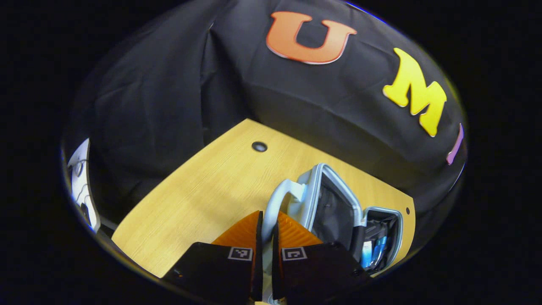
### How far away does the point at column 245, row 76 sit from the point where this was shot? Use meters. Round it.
In camera coordinates, the point at column 245, row 76 has a depth of 0.39m.

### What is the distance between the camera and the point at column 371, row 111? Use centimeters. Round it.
Seen from the camera, the point at column 371, row 111 lies at a depth of 33cm.

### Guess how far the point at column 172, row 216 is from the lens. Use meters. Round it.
The point at column 172, row 216 appears at a camera distance of 0.19m.

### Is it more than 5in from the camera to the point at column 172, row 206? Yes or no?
Yes

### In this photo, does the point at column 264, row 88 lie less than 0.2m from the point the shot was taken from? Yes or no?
No

